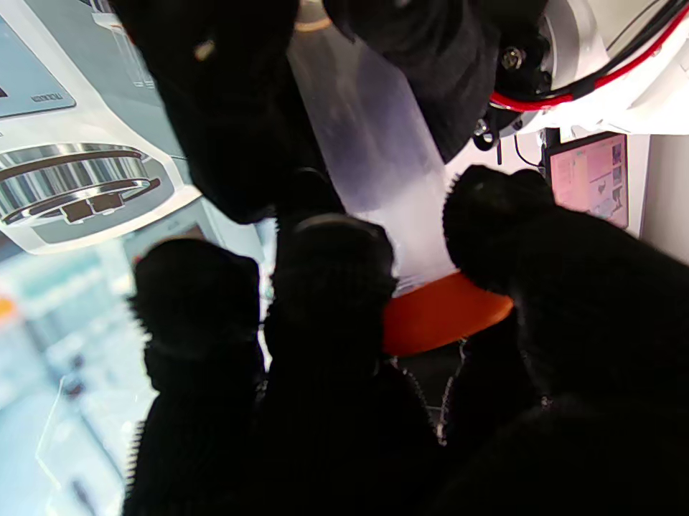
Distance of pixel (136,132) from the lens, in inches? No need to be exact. 33
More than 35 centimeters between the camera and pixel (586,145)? yes
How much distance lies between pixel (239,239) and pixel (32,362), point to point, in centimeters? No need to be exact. 61
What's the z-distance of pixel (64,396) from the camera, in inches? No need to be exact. 25
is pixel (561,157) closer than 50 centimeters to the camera no
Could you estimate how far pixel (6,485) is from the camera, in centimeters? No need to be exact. 54
